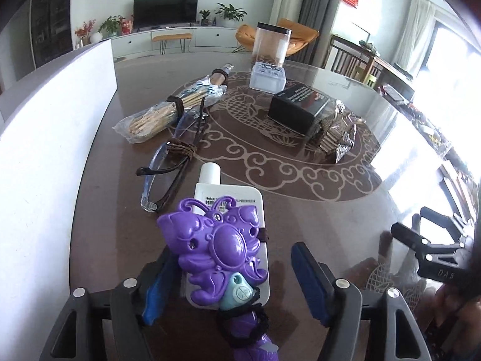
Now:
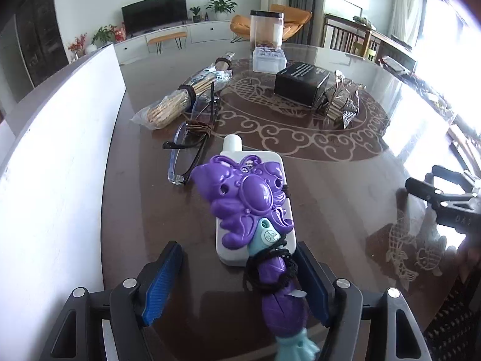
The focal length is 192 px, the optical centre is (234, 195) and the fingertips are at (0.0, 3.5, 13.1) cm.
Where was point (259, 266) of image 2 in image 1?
[230, 320]
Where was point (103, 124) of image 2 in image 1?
[85, 128]
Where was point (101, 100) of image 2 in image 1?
[86, 102]
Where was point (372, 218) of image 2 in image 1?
[352, 261]
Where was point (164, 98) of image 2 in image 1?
[149, 109]
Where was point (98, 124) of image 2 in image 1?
[78, 128]
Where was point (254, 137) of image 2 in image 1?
[239, 165]
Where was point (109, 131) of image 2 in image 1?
[91, 134]
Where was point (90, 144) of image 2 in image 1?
[67, 152]
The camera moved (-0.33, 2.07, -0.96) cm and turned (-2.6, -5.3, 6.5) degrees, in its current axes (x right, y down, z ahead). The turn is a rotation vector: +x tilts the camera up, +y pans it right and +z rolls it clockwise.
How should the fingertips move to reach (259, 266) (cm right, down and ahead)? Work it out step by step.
Same point in image 1: (230, 320)
Lens distortion: too large to triangulate
Estimated depth ≈ 9.0 cm
Right of the camera ≈ 1.3 cm
Down from the camera ≈ 3.5 cm
Offset = (right, down, depth) - fingertips = (1.3, 3.5, 9.0) - (0.0, 3.5, 13.1) = (1.3, 0.0, -4.1) cm
Between the fingers? maybe
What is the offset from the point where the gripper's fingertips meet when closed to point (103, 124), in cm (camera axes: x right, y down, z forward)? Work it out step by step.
Same point in image 1: (85, 128)
Lens distortion: too large to triangulate
Estimated depth ≈ 17.4 cm
Right of the camera ≈ -15.2 cm
Down from the camera ≈ -8.3 cm
Offset = (right, down, depth) - fingertips = (-15.2, -8.3, 17.4) - (0.0, 3.5, 13.1) = (-15.2, -11.8, 4.3) cm
Between the fingers? no
